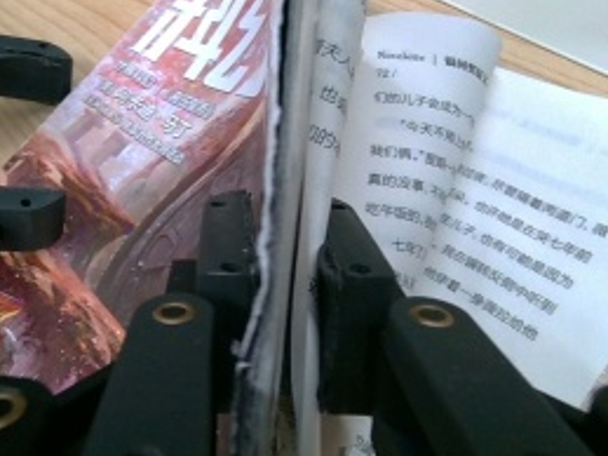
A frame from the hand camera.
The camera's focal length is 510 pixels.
Q: What's the distance from my viewpoint to the surface at (99, 433) (centimeters)? Digits only.
A: 4.9
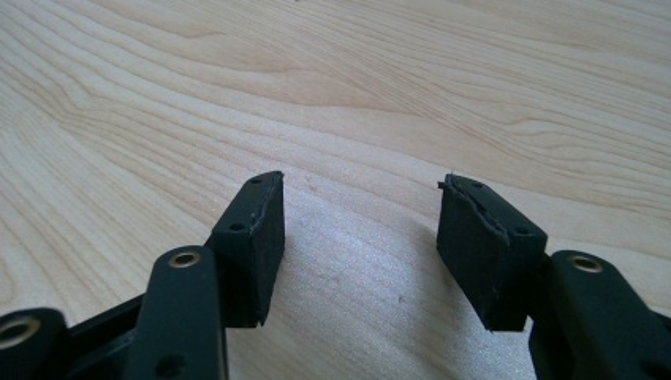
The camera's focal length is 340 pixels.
Q: What's the distance from my viewpoint to the surface at (464, 116) (centimeters)? Digits only.
A: 14.2
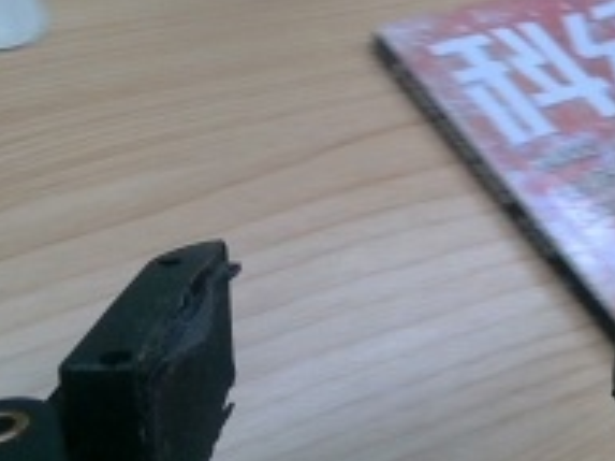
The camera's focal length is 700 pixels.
Q: What's the distance from my viewpoint to the surface at (577, 56) (centimeters)? Digits only.
A: 19.3
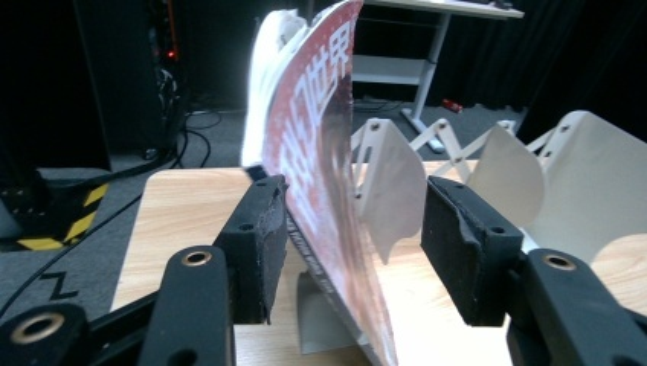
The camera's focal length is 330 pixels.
Q: What's the distance from my viewpoint to the surface at (609, 67) (centimeters)? Digits only.
A: 122.0
